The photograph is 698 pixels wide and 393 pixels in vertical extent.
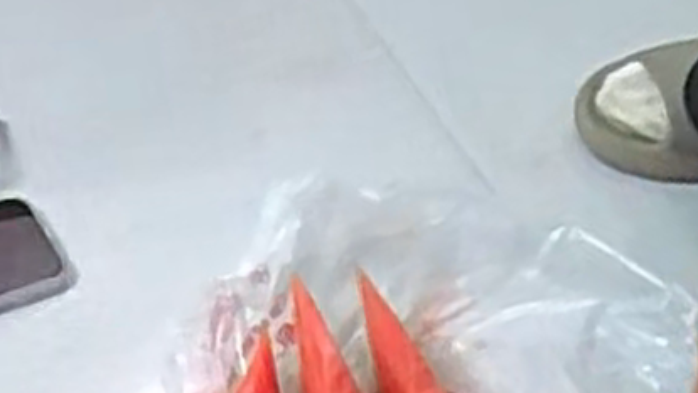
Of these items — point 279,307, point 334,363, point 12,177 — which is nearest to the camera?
point 334,363

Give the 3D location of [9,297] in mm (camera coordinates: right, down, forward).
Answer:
(-202, 60, 771)

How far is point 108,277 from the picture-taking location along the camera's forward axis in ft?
2.598

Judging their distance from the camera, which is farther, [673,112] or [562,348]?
[673,112]

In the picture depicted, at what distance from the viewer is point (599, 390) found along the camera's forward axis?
745 millimetres

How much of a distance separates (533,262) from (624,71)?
0.613 ft

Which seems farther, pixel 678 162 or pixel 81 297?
pixel 678 162

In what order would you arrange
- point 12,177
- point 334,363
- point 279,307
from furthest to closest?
point 12,177 → point 279,307 → point 334,363

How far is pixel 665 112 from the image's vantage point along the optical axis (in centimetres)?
90.6

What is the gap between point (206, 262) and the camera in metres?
0.776

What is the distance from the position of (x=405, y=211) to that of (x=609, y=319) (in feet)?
0.448

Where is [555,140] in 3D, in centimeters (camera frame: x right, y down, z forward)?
(14.5, -3.9, 94.1)

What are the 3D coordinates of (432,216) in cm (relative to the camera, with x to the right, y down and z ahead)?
(5.1, 1.3, 81.6)

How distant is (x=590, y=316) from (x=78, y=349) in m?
0.300

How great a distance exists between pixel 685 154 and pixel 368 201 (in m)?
0.235

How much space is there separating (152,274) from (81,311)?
0.158 ft

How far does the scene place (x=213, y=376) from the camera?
0.694 m

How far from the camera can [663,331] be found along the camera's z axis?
77.2 cm

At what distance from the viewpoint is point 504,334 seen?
2.565ft

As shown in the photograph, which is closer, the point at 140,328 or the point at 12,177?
the point at 140,328

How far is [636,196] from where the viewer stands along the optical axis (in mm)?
906

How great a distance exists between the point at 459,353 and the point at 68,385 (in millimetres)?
228

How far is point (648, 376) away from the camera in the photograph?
0.756 m
